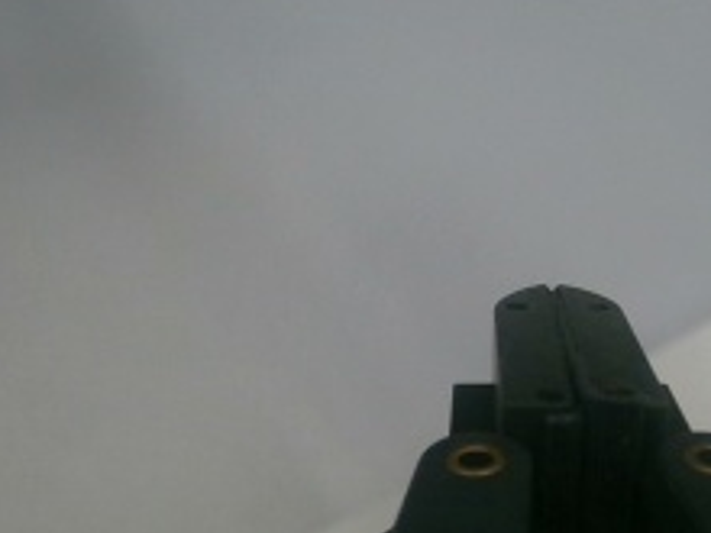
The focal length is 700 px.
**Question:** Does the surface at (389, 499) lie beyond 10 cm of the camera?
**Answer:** Yes

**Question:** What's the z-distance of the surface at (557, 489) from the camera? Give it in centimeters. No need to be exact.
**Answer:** 7 cm

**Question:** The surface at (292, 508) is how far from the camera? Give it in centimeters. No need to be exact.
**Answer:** 16 cm

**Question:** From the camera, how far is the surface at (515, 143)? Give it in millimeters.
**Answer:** 224 mm

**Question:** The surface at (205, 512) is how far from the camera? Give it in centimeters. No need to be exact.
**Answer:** 16 cm

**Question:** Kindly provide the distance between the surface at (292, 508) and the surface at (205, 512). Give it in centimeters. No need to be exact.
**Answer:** 2 cm

